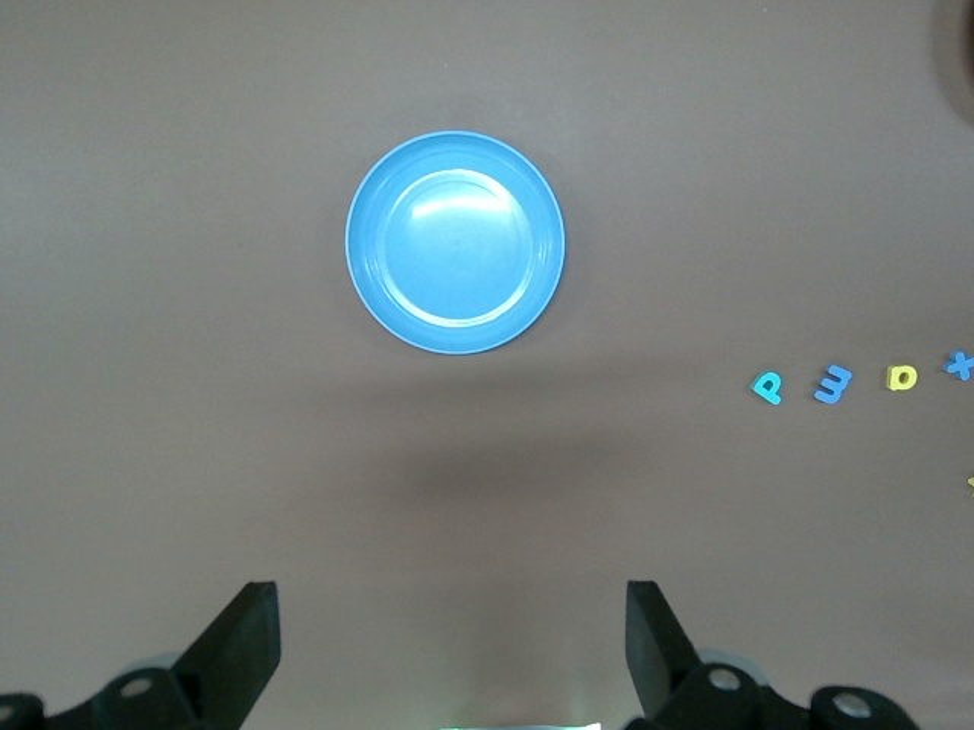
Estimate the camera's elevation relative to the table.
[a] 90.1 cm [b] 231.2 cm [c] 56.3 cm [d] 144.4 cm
c
